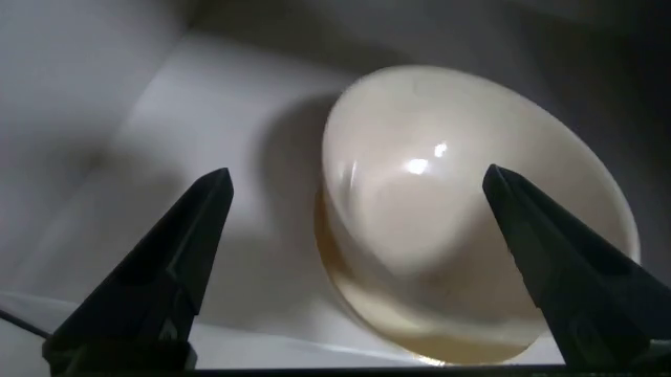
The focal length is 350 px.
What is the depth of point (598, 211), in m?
0.168
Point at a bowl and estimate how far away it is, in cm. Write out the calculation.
Pixel: (471, 209)
Edges: (340, 293), (560, 122)
Apparent span = sqrt((560 - 340)^2 + (293 - 122)^2) = 279 px
Actual span ≈ 15.8 cm
Depth = focal length * actual span / apparent span = 350 * 15.8 / 279 = 19.8 cm
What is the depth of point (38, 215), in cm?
17.2
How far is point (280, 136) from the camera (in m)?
0.244
